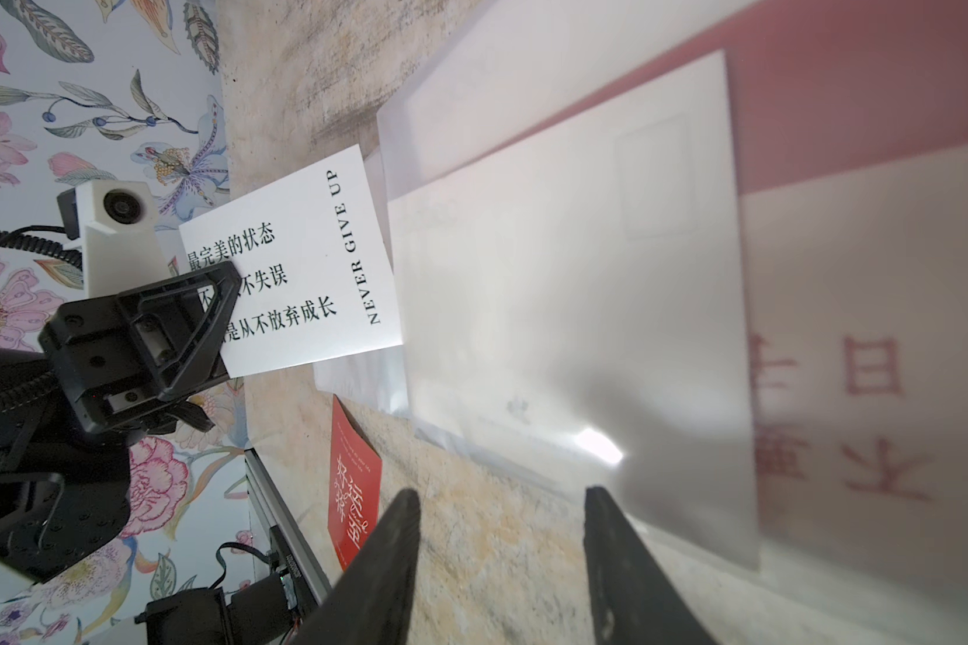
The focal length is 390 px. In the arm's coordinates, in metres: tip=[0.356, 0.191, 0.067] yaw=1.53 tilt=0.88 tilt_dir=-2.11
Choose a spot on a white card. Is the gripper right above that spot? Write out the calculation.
White card: at (297, 233)
Spot straight below the gripper: (571, 476)
Offset right in the image ≈ -0.148 m
Offset up in the image ≈ 0.069 m
Image right, in the arm's axes = (cos(yaw), sin(yaw)) = (cos(1.53), sin(1.53)) = (0.041, 0.999)
Image up, in the arm's axes = (-sin(yaw), cos(yaw)) = (-0.999, 0.041)
Move = offset right · image right + offset up · image up = -0.148 · (0.041, 0.999) + 0.069 · (-0.999, 0.041) = (-0.075, -0.145) m
Goal = tip + move = (0.356, 0.191) + (-0.075, -0.145) = (0.281, 0.046) m
Distance to move = √((-0.075)² + (-0.145)²) = 0.163 m
Lined up (within 0.02 m)? 0.163 ≥ 0.02, so no
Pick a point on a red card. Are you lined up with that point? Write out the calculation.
Red card: at (356, 463)
Spot straight below the gripper: (571, 476)
Offset right in the image ≈ -0.229 m
Offset up in the image ≈ -0.092 m (measured parallel to the ground, though from here the point appears above the landing spot)
Image right, in the arm's axes = (cos(yaw), sin(yaw)) = (cos(1.53), sin(1.53)) = (0.041, 0.999)
Image up, in the arm's axes = (-sin(yaw), cos(yaw)) = (-0.999, 0.041)
Move = offset right · image right + offset up · image up = -0.229 · (0.041, 0.999) + (-0.092) · (-0.999, 0.041) = (0.083, -0.233) m
Goal = tip + move = (0.356, 0.191) + (0.083, -0.233) = (0.439, -0.042) m
Distance to move = √(0.083² + (-0.233)²) = 0.247 m
Lined up (within 0.02 m)? 0.247 ≥ 0.02, so no
